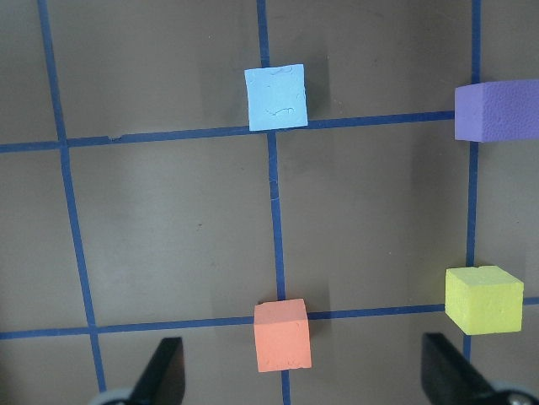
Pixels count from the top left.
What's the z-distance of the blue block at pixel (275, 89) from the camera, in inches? About 15.3 inches.
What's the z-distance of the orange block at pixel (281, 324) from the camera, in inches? About 17.1 inches.
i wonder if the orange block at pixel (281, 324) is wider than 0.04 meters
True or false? True.
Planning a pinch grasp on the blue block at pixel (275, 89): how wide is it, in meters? About 0.057 meters.
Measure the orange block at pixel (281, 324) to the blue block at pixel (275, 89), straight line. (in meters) About 0.254 meters.
